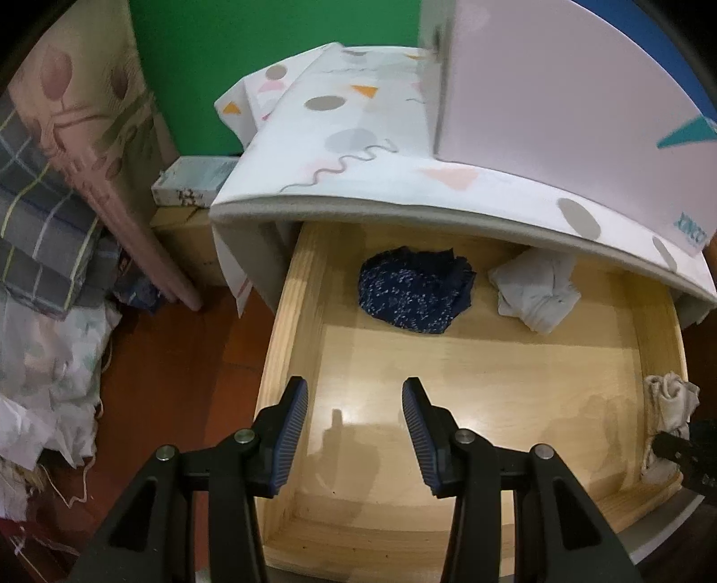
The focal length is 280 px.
Operator: In terms of distance from the camera, by what margin does pixel (146, 354) exceed the white bundled underwear near (536, 289) (centimeters)?
Robot: 39.0 centimeters
Operator: Order the open wooden drawer near (493, 372) and the small carton near (193, 182) by distance to the camera: which is closest?
Robot: the open wooden drawer
Operator: Does the dark blue speckled underwear near (415, 292) lie farther from the camera than pixel (252, 258)? Yes or no?
Robot: yes
Operator: Tell me how far into the scene pixel (538, 394) sits, measured from the camera. Answer in centimeters.
Robot: 21.0 centimeters
Operator: Tell me if pixel (534, 223) is beyond 8.5 centimeters from the camera. Yes or no?
Robot: yes
Operator: Find the distance between pixel (333, 189) and the camera. Answer in centimeters.
Robot: 12.5 centimeters
